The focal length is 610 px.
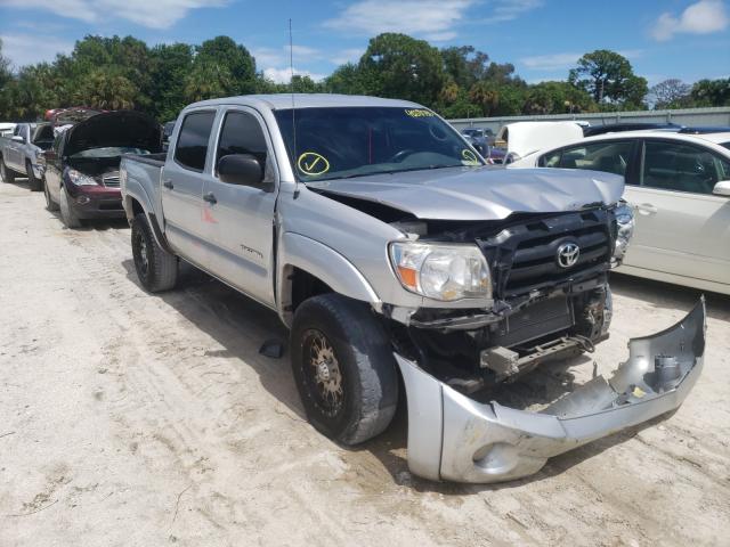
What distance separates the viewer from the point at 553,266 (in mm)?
3107

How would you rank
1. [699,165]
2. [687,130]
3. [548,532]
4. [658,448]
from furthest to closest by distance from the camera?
[687,130] → [699,165] → [658,448] → [548,532]

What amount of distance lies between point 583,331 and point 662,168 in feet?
10.2

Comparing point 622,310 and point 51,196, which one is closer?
point 622,310

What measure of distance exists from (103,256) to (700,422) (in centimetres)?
763

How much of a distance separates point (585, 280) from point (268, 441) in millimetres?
2027

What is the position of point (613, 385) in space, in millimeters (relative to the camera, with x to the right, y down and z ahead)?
(1489, 674, 3639)

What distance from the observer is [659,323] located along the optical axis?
5.29 m

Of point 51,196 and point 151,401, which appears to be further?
point 51,196

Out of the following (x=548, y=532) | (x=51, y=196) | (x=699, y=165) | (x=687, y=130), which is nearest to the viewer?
(x=548, y=532)

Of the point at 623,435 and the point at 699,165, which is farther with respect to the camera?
the point at 699,165

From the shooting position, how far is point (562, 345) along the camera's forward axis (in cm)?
338

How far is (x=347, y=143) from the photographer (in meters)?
4.09

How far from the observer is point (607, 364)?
14.6 ft

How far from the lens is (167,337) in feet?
17.3

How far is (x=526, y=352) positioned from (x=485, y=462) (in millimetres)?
717

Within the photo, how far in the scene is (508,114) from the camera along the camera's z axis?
6825 cm

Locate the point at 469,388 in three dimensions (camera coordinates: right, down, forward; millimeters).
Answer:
(516, 566, 2994)

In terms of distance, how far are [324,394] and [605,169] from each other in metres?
4.38

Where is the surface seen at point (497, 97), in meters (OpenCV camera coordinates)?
(14.98, -19.86, 68.31)

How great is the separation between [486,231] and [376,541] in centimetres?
151

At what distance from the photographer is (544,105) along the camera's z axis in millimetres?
68000

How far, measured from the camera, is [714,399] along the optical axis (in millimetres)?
3908
